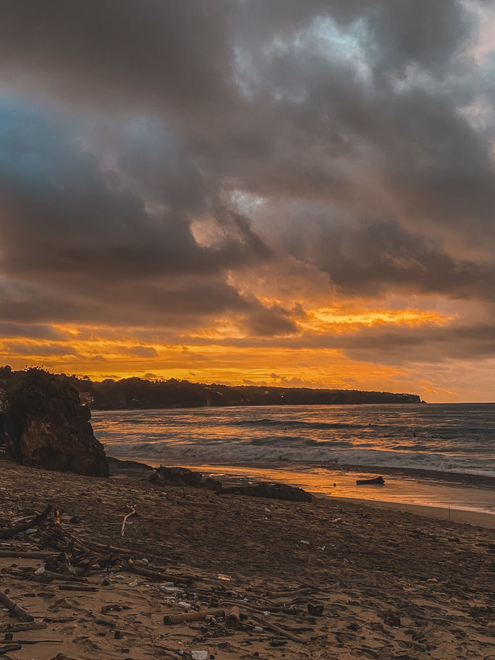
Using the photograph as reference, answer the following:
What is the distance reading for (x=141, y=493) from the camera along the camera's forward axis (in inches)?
674

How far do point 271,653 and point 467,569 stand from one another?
622 centimetres

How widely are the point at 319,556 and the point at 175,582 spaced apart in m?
3.85

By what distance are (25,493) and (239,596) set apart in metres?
8.04

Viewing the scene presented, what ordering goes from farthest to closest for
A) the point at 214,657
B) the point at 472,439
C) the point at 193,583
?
the point at 472,439, the point at 193,583, the point at 214,657

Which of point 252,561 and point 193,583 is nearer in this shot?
point 193,583

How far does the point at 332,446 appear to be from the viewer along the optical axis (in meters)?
53.9

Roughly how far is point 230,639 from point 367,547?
21.5 ft

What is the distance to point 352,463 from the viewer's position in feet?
134

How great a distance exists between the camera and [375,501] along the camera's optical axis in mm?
22220

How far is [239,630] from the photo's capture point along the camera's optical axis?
20.3 ft

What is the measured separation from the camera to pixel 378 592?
8.56 metres

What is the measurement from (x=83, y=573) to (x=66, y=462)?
1788 centimetres

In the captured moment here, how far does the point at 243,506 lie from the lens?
1635 centimetres

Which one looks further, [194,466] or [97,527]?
[194,466]

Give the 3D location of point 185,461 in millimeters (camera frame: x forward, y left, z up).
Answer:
(42325, 4419, -9284)

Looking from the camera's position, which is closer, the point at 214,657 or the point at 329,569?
the point at 214,657

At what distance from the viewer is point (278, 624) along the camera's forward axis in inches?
261

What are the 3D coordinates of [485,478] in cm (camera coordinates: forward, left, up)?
(3141, -1243, -771)

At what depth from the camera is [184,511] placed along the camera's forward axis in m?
14.2

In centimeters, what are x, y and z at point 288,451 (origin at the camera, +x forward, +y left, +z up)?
(4711, -321, -952)

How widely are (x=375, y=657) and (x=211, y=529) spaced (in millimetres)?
6420

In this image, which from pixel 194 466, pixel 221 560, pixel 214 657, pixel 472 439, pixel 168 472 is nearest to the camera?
pixel 214 657
